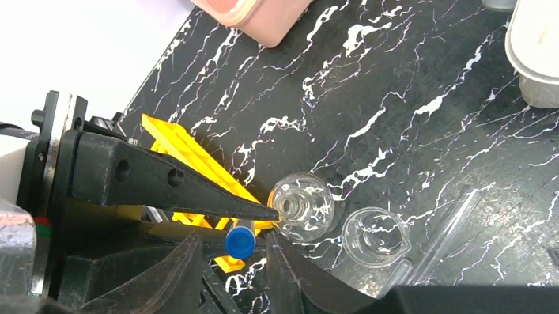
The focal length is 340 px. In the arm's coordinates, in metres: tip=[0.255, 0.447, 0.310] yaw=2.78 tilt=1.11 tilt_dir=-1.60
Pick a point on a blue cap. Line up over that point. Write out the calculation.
Blue cap: pixel (239, 240)
Where the gripper would land: (366, 236)
Error right in the picture ≈ -0.008 m
Error up in the picture ≈ -0.003 m
Picture right, in the arm's axes = (cos(yaw), sin(yaw)) = (cos(2.78), sin(2.78)) = (-0.935, 0.354)
Picture up, in the arm's axes = (-sin(yaw), cos(yaw)) = (-0.354, -0.935)
Move = error right * picture right + error up * picture up = -0.008 * (-0.935, 0.354) + (-0.003) * (-0.354, -0.935) = (0.009, 0.000) m
New position = tip + move = (0.255, 0.447) + (0.009, 0.000) = (0.264, 0.447) m
Length of the move = sqrt(0.009^2 + 0.000^2) = 0.009 m
Lined up before the move (within 0.02 m)? 0.009 < 0.02, so yes
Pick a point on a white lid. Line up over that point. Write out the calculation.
White lid: pixel (540, 35)
Where the gripper would land: (366, 236)
Error right in the picture ≈ 0.142 m
Error up in the picture ≈ 0.120 m
Picture right, in the arm's axes = (cos(yaw), sin(yaw)) = (cos(2.78), sin(2.78)) = (-0.935, 0.354)
Picture up, in the arm's axes = (-sin(yaw), cos(yaw)) = (-0.354, -0.935)
Move = error right * picture right + error up * picture up = 0.142 * (-0.935, 0.354) + 0.120 * (-0.354, -0.935) = (-0.175, -0.062) m
New position = tip + move = (0.255, 0.447) + (-0.175, -0.062) = (0.080, 0.385) m
Length of the move = sqrt((-0.175)^2 + (-0.062)^2) = 0.186 m
Lined up before the move (within 0.02 m)? 0.186 >= 0.02, so no
